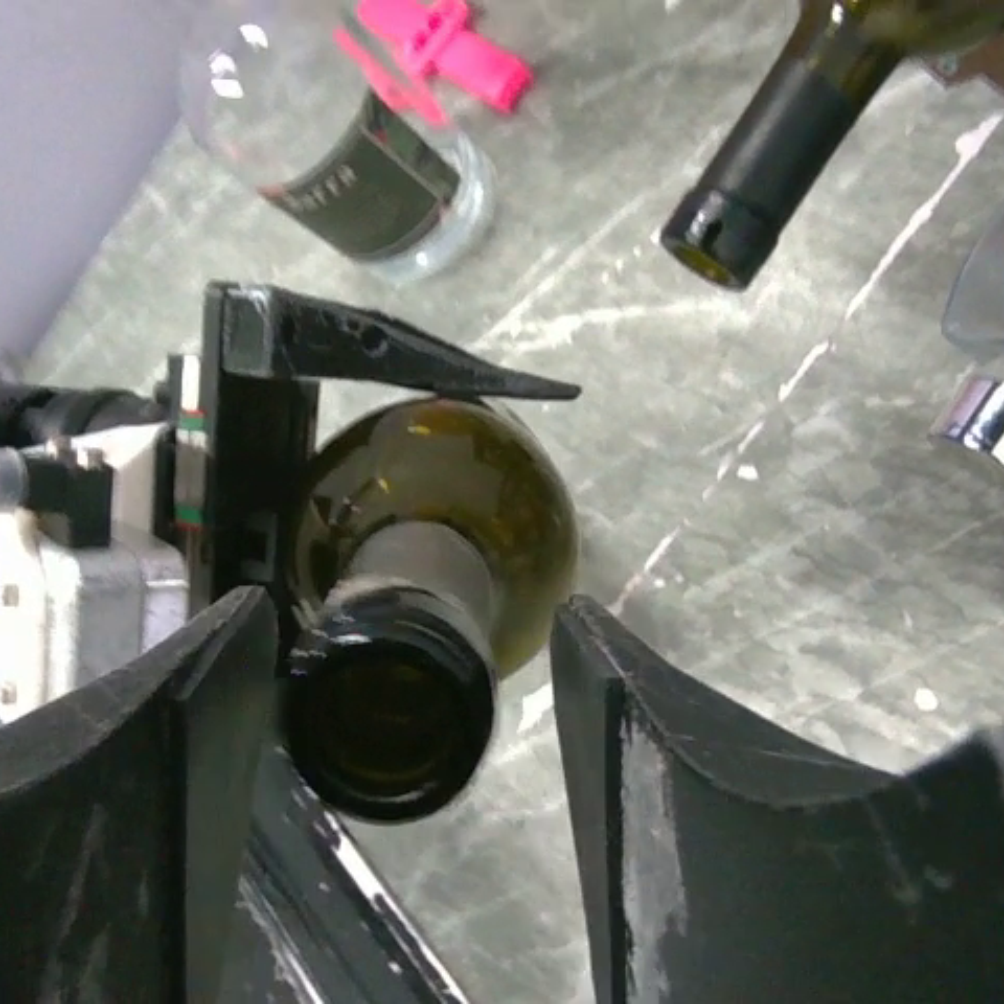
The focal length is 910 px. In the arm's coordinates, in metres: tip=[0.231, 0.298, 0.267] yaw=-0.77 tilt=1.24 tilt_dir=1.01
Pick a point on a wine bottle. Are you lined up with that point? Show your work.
Wine bottle: at (841, 78)
Going straight down, the gripper lands at: (442, 619)
Offset right in the image ~ 0.069 m
Offset up in the image ~ 0.153 m
Image right, in the arm's axes = (cos(yaw), sin(yaw)) = (cos(-0.77), sin(-0.77)) = (0.718, -0.696)
Image up, in the arm's axes = (-sin(yaw), cos(yaw)) = (0.696, 0.718)
Move = offset right * image right + offset up * image up = 0.069 * (0.718, -0.696) + 0.153 * (0.696, 0.718) = (0.156, 0.062) m
Target = tip + move = (0.231, 0.298) + (0.156, 0.062) = (0.387, 0.360) m
Length of the move = sqrt(0.156**2 + 0.062**2) = 0.168 m
Lined up (within 0.02 m)? 0.168 >= 0.02, so no
